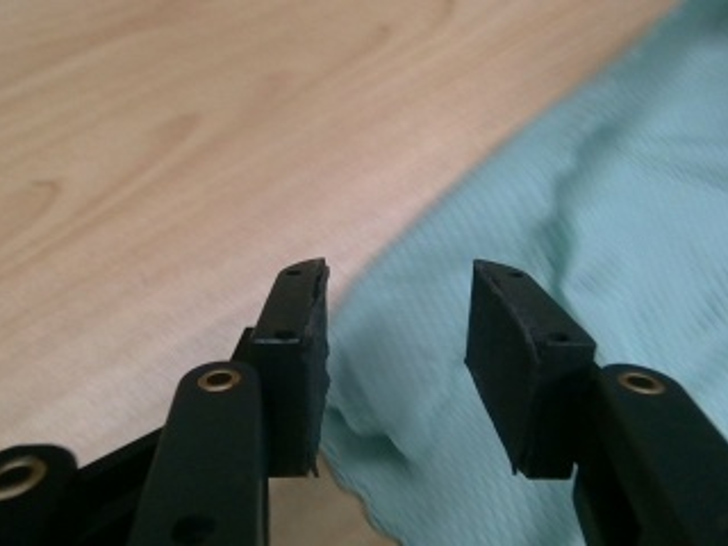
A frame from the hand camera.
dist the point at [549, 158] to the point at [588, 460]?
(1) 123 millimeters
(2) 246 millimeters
1
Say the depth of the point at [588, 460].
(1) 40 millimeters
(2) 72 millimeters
2
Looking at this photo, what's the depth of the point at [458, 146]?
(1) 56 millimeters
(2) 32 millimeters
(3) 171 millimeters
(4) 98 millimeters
3
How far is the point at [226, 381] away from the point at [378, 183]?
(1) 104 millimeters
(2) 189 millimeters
1
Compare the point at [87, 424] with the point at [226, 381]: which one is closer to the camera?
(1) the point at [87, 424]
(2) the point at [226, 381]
2
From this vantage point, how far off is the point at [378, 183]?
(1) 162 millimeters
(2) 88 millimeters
1
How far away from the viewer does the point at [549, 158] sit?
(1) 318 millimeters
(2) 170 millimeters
2
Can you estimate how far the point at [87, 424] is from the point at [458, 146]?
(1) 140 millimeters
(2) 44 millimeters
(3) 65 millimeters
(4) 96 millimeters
1
